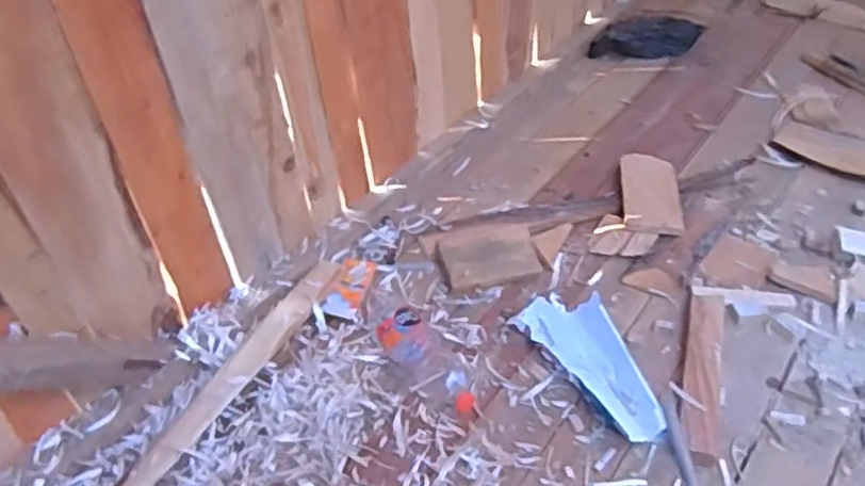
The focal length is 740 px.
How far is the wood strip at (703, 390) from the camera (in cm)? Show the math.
Endpoints: (705, 296), (698, 463)
Real size ~ 23.2 cm
Apparent size = sqrt((705 - 698)**2 + (463 - 296)**2) = 167 px
Distance = focal length * real size / apparent size = 740 * 23.2 / 167 = 102.8 cm
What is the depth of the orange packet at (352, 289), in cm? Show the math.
Endpoints: (359, 259), (336, 317)
Real size ~ 9.7 cm
Apparent size = sqrt((359 - 336)**2 + (317 - 259)**2) = 62 px
Distance = focal length * real size / apparent size = 740 * 9.7 / 62 = 115.8 cm
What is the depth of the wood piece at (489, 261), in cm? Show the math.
Endpoints: (439, 264), (534, 247)
Real size ~ 15.5 cm
Apparent size = sqrt((534 - 439)**2 + (264 - 247)**2) = 97 px
Distance = focal length * real size / apparent size = 740 * 15.5 / 97 = 118.2 cm
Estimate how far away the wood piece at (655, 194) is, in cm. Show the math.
Endpoints: (650, 155), (650, 233)
Real size ~ 13.6 cm
Apparent size = 233 - 155 = 78 px
Distance = focal length * real size / apparent size = 740 * 13.6 / 78 = 129.0 cm
